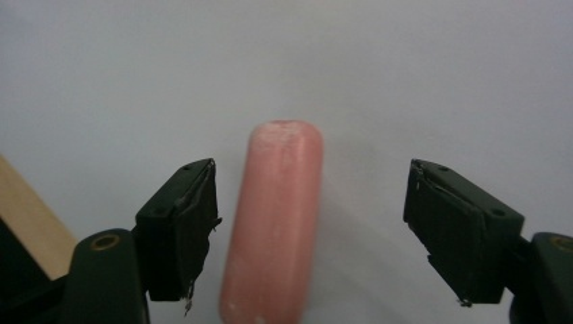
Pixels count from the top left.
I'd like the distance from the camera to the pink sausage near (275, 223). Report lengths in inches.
4.0
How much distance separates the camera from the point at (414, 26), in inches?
7.3
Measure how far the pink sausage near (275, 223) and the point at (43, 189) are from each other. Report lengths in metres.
0.157
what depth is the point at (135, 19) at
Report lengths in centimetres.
20.9
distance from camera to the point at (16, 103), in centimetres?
19.4
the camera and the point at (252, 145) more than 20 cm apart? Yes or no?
No.
